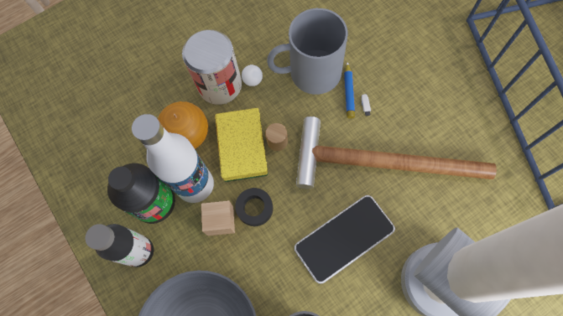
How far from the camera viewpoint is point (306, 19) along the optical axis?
0.686m

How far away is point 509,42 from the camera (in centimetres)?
66.8

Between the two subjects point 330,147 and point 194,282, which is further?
point 330,147

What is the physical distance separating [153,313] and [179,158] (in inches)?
9.02

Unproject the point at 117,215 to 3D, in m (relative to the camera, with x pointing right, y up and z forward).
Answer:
(-0.253, -0.089, 0.696)

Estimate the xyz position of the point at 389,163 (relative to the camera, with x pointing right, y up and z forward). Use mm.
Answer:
(163, -8, 679)

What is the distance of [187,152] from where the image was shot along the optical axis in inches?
22.20

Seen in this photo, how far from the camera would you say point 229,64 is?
66.0 centimetres

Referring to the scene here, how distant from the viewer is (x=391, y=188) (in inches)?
27.18

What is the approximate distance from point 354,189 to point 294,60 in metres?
0.215

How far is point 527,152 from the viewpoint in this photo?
2.257ft

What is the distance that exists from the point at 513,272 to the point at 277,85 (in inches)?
19.33

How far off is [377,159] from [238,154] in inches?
8.29

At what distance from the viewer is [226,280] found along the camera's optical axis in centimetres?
61.1

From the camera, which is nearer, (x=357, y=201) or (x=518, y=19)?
(x=357, y=201)

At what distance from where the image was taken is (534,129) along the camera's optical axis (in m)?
0.710

